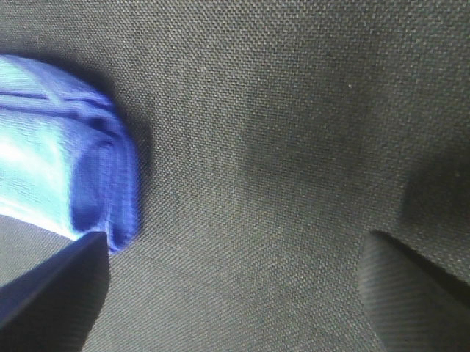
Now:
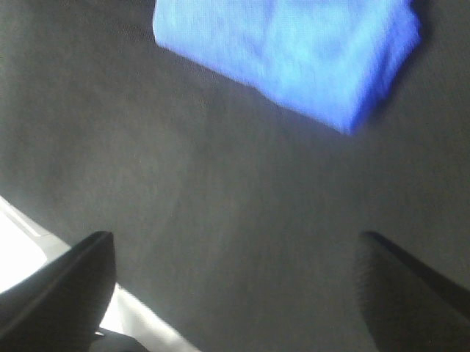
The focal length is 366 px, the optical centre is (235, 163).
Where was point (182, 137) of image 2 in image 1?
hidden
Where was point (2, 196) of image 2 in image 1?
out of view
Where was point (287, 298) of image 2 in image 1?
out of view
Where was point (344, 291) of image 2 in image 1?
out of view
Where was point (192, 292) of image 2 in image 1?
out of view
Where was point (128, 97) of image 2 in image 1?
out of view
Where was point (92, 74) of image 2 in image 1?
out of view
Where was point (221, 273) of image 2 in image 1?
out of view
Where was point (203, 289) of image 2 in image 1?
out of view
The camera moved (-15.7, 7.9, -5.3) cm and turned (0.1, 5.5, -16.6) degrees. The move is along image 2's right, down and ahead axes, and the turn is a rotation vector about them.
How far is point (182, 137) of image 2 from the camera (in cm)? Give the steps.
Match in image 1: hidden, so can't triangulate
Estimated depth ≈ 31.5 cm
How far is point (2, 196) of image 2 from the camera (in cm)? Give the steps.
Match in image 1: out of view, so can't triangulate
Estimated depth ≈ 44.1 cm
